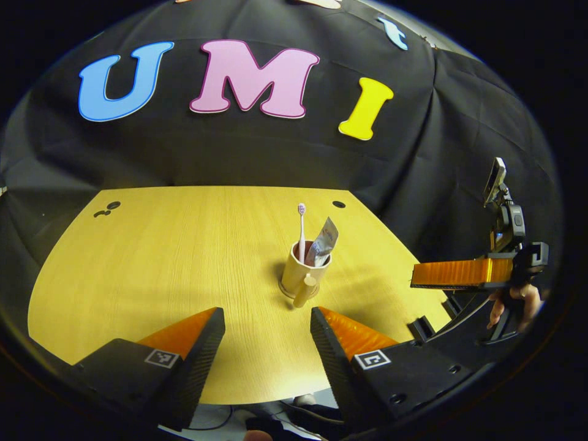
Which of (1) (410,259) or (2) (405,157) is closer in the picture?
(1) (410,259)

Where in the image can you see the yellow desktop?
(154, 263)

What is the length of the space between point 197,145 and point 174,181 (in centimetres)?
18.4

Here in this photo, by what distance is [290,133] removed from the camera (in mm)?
600

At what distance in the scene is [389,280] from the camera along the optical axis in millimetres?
461

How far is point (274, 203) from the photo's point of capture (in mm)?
669

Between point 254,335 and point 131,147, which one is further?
point 131,147

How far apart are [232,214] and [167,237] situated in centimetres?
20.8

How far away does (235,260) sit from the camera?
0.423m

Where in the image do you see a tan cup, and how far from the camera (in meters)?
(301, 274), 0.338 meters

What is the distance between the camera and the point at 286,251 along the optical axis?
48.4cm

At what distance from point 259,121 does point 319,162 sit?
0.287 metres

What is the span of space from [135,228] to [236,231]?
0.299 meters

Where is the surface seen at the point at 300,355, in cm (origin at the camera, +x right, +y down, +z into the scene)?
(2.1, 26.3, 26.4)

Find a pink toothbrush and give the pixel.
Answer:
(301,225)

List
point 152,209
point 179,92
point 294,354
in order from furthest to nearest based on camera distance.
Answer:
1. point 152,209
2. point 179,92
3. point 294,354

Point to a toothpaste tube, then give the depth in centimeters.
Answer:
(323,241), 34.4 centimeters

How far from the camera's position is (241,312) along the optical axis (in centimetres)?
31.6

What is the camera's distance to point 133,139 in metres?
0.419

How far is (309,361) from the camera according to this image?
257mm

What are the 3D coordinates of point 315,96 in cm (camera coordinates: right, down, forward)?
(8.3, -45.3, 51.5)
